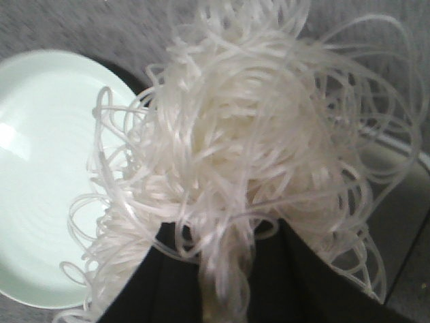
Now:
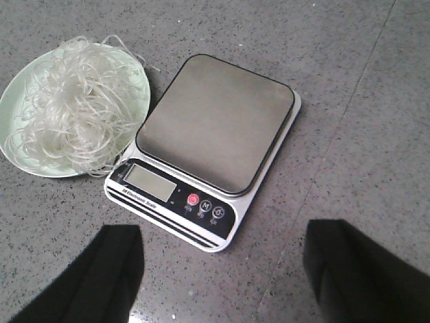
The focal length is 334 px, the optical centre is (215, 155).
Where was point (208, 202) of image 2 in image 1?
out of view
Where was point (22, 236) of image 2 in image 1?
out of view
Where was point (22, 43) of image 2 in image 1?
out of view
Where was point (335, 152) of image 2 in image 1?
out of view
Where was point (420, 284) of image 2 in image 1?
on the gripper
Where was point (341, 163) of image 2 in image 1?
out of view
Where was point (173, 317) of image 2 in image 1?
out of view
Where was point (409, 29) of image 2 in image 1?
out of view
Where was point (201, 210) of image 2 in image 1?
out of view
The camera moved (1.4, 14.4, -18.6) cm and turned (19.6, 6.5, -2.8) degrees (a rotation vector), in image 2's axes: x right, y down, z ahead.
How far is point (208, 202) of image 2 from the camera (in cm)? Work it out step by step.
Match in image 1: out of view, so can't triangulate
Depth by eye ≈ 34.2 cm
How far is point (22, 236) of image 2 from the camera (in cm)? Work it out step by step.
Match in image 1: out of view, so can't triangulate
Depth by eye ≈ 36.2 cm
